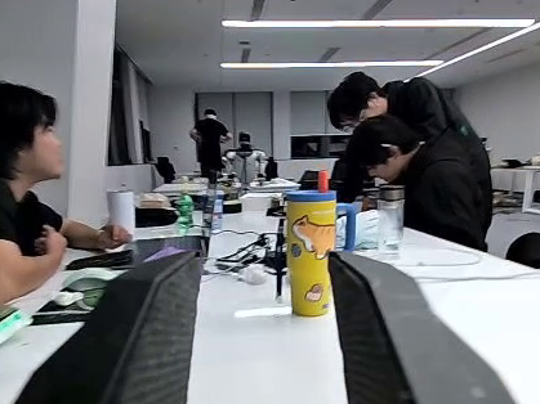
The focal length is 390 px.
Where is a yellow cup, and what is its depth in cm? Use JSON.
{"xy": [309, 209], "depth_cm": 61.6}
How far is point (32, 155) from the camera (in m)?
0.974
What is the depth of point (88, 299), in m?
0.752
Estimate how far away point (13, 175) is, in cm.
96.1
